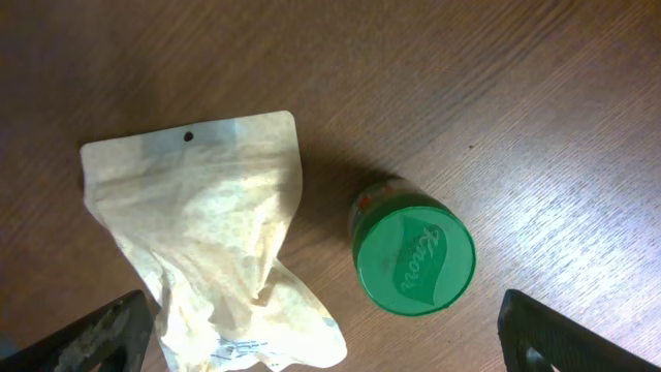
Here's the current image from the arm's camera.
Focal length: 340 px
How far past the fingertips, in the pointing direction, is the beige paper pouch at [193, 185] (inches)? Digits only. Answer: 5.3
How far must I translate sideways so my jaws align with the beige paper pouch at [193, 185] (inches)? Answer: 3.6 to the left
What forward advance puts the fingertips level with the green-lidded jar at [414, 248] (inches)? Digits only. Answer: 3.2
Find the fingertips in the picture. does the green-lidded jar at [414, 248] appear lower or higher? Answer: higher
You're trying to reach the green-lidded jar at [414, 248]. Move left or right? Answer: right
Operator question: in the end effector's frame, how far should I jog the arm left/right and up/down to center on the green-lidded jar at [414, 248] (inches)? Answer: 1.8 to the right, then 1.4 down
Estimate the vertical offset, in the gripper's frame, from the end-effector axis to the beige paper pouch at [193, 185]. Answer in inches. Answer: 1.0 down
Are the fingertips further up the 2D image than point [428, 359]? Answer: yes
